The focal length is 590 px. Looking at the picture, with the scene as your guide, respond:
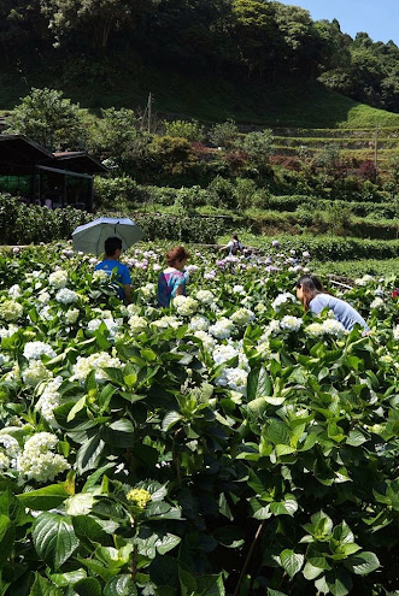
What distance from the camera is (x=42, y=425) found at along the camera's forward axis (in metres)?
1.39

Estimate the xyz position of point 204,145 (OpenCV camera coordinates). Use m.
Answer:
(0.28, -8.88, 33.75)

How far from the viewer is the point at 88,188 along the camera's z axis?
2080cm

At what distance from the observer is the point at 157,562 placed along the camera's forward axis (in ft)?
3.56

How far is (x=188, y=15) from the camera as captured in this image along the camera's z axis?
154ft

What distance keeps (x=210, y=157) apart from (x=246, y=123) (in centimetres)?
1455

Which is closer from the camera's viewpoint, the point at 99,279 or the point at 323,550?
the point at 323,550

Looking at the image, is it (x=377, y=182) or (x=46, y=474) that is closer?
(x=46, y=474)

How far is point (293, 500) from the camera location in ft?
4.46

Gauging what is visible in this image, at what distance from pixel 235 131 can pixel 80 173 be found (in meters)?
18.7

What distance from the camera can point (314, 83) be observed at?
51.6 m

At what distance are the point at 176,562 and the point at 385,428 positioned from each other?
26.5 inches

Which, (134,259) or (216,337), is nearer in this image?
(216,337)

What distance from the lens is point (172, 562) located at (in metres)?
1.09

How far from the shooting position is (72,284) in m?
3.01

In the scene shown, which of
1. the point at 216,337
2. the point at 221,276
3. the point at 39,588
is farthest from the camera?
the point at 221,276

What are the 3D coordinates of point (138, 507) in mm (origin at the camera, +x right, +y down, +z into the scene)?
(-108, 367, 1070)

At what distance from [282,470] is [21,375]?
0.83m

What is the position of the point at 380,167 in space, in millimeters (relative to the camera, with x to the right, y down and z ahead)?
(10760, -7755, 34787)

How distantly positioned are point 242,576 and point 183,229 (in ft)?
58.7

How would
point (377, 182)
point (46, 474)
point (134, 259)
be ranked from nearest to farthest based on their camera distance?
point (46, 474) → point (134, 259) → point (377, 182)

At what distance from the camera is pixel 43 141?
76.7 feet

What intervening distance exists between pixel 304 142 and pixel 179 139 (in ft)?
44.5
